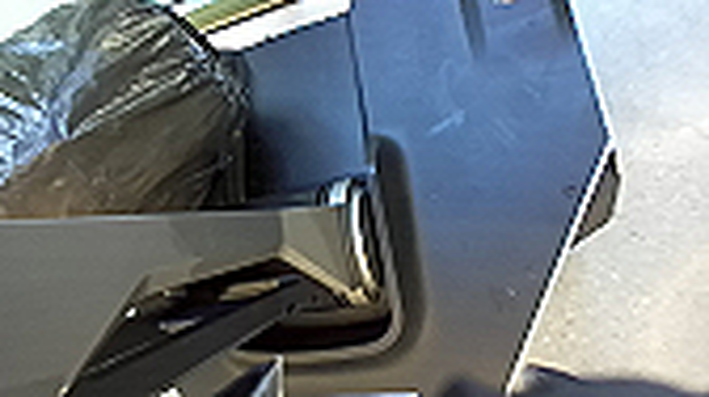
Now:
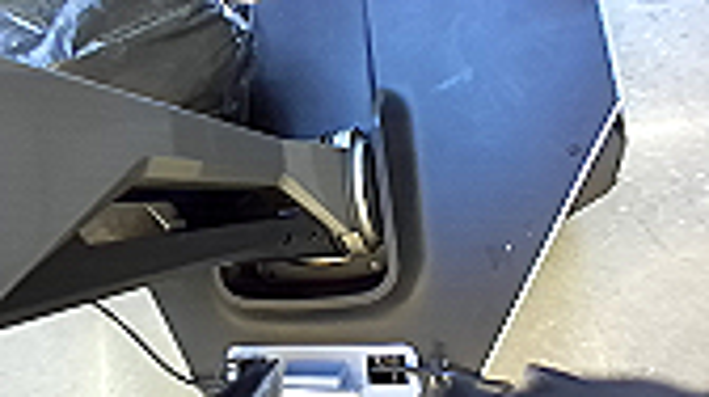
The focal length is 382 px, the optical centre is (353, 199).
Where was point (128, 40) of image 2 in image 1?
[122, 115]
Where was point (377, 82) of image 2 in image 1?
[370, 128]
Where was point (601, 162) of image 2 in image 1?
[597, 200]
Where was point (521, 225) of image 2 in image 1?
[522, 268]
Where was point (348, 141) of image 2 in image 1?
[344, 196]
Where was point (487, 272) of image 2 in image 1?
[491, 317]
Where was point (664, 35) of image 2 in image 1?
[649, 60]
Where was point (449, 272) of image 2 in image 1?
[453, 318]
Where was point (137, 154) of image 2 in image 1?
[138, 274]
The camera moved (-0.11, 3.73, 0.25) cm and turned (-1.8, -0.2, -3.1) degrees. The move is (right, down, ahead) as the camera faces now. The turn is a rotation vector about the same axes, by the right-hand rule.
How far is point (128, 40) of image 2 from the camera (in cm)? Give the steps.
Match in image 1: (122, 115)
Lens distortion: small
With the camera's turn undone = (122, 115) rotated by (1.8, 0.2, 3.1) degrees = (127, 90)
Parallax in y = 90 − 40 = 50 px
Pixels from centre = 90 − 199 = -109 px
Depth = (focal length × move down − pixels from centre × move ahead) ÷ parallax = (382 × 3.73 − (-109) × 0.25) ÷ 50 = (1424.86 − (-27.25)) ÷ 50 = 1452.11 ÷ 50 = 29.0 cm
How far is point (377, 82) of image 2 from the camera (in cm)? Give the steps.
Match in image 1: (370, 128)
Lens distortion: small
With the camera's turn undone = (370, 128) rotated by (1.8, 0.2, 3.1) degrees = (376, 117)
Parallax in y = 117 − 82 = 35 px
Pixels from centre = 117 − 199 = -82 px
Depth = (focal length × move down − pixels from centre × move ahead) ÷ parallax = (382 × 3.73 − (-82) × 0.25) ÷ 35 = (1424.86 − (-20.5)) ÷ 35 = 1445.36 ÷ 35 = 41.3 cm
